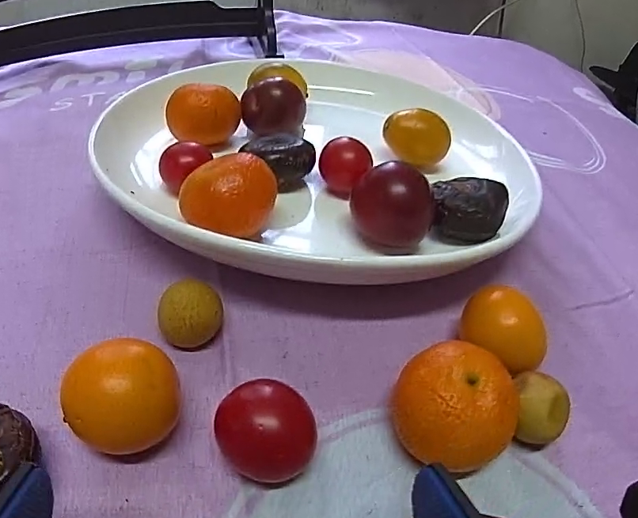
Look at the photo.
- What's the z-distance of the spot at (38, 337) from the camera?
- 17.2 cm from the camera.
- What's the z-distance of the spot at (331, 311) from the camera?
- 20.3 cm from the camera.
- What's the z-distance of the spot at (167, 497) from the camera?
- 13.4 cm from the camera.
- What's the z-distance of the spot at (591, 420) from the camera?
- 17.8 cm from the camera.
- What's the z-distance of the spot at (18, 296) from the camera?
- 18.8 cm from the camera.
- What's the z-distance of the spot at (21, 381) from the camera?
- 15.5 cm from the camera.
